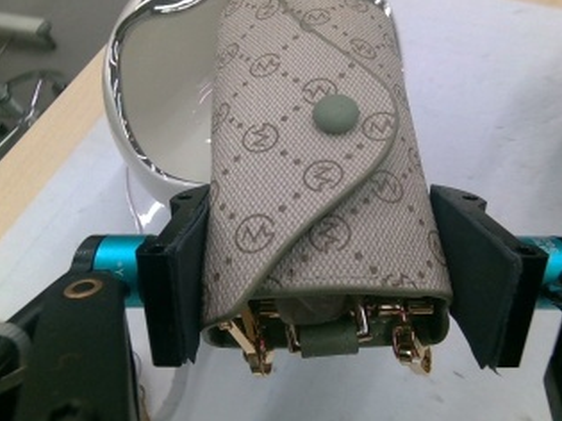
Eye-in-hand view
Compute the depth of the white bowl located at 170,122 in camera coordinates. (Unit: cm) Round it.
Answer: 17cm
Of the two, the spot at 345,272 and the spot at 2,177, which one is farther back?
Answer: the spot at 2,177
What's the distance to the grey monogrammed key pouch located at 316,165 from the camera position? (Unit: cm) Round it.
Answer: 8cm
I'm wondering how far the grey monogrammed key pouch located at 316,165 is from the white bowl located at 170,122. (Unit: cm) Round it.
Answer: 11cm
